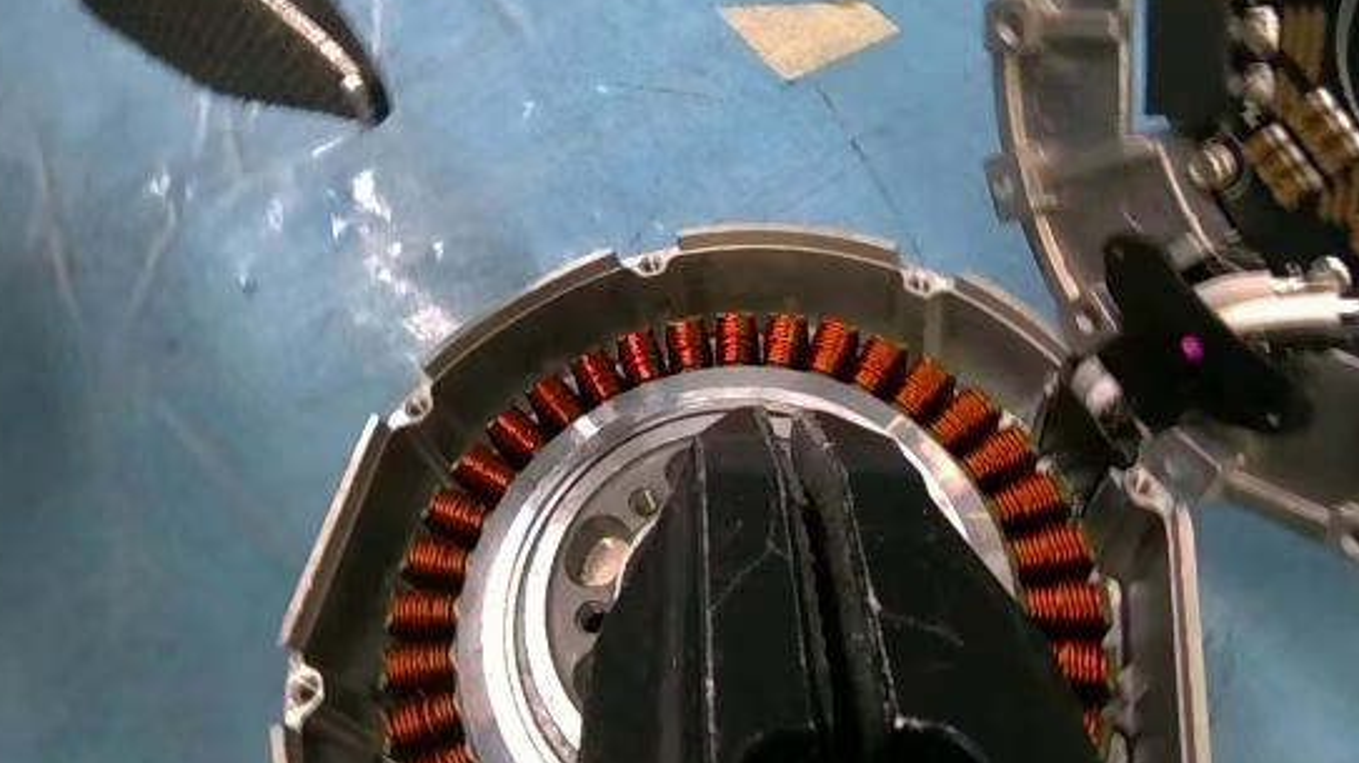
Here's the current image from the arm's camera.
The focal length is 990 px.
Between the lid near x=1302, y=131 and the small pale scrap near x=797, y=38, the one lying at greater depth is the small pale scrap.
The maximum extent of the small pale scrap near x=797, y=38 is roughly 2.8 cm.
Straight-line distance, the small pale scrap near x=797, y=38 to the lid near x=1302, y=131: 11.7 cm.
